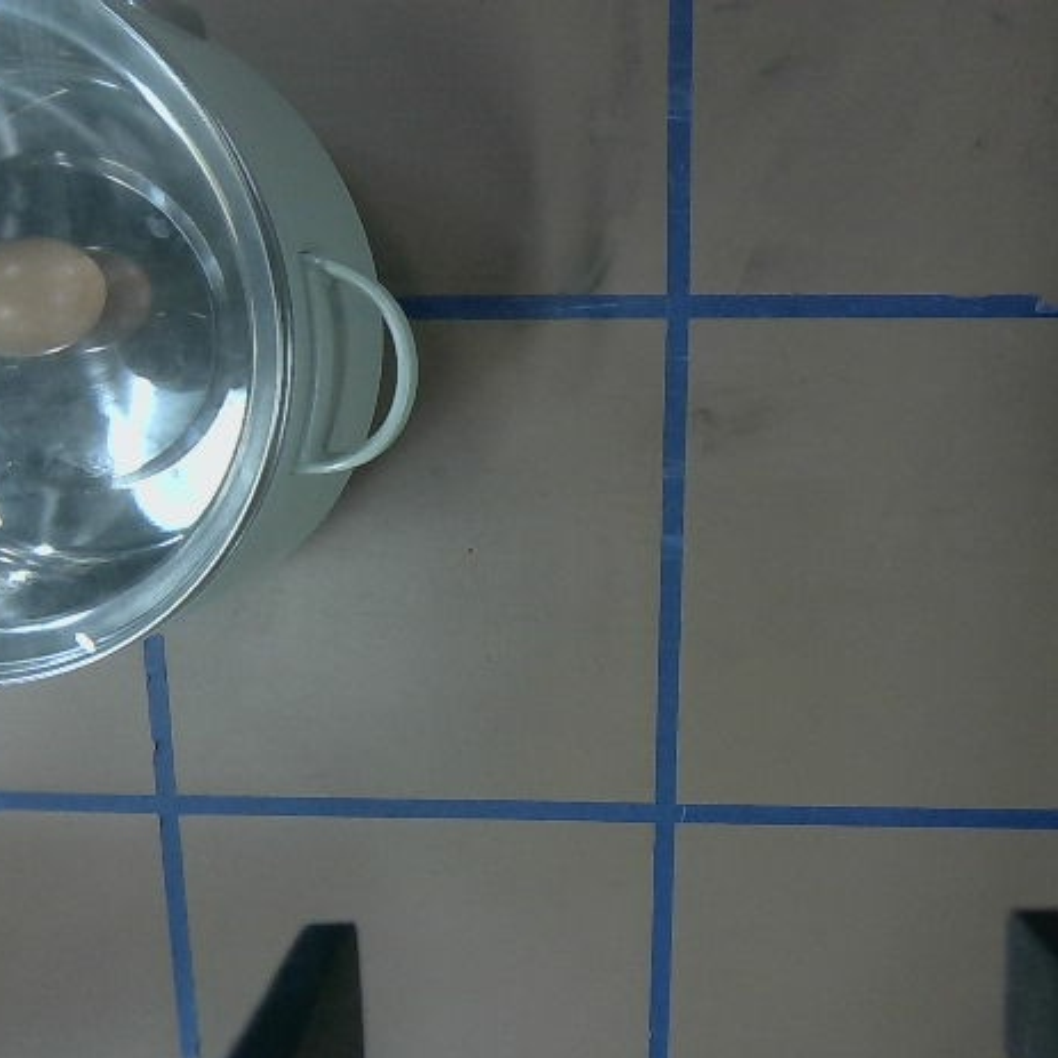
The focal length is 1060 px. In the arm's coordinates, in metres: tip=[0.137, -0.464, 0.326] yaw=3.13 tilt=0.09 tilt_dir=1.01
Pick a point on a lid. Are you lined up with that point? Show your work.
Lid: pixel (74, 332)
Spot straight below the gripper: (656, 554)
Offset right in the image ≈ -0.225 m
Offset up in the image ≈ 0.100 m
Image right, in the arm's axes = (cos(yaw), sin(yaw)) = (cos(3.13), sin(3.13)) = (-1.000, 0.012)
Image up, in the arm's axes = (-sin(yaw), cos(yaw)) = (-0.012, -1.000)
Move = offset right × image right + offset up × image up = -0.225 × (-1.000, 0.012) + 0.100 × (-0.012, -1.000) = (0.224, -0.103) m
Goal = tip + move = (0.137, -0.464) + (0.224, -0.103) = (0.361, -0.567) m
Distance to move = √(0.224² + (-0.103)²) = 0.247 m
Lined up (within 0.02 m)? 0.247 ≥ 0.02, so no
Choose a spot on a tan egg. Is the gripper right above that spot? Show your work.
Tan egg: pixel (33, 295)
Spot straight below the gripper: (656, 554)
Offset right in the image ≈ -0.235 m
Offset up in the image ≈ 0.114 m
Image right, in the arm's axes = (cos(yaw), sin(yaw)) = (cos(3.13), sin(3.13)) = (-1.000, 0.012)
Image up, in the arm's axes = (-sin(yaw), cos(yaw)) = (-0.012, -1.000)
Move = offset right × image right + offset up × image up = -0.235 × (-1.000, 0.012) + 0.114 × (-0.012, -1.000) = (0.234, -0.117) m
Goal = tip + move = (0.137, -0.464) + (0.234, -0.117) = (0.371, -0.581) m
Distance to move = √(0.234² + (-0.117)²) = 0.262 m
Lined up (within 0.02 m)? 0.262 ≥ 0.02, so no
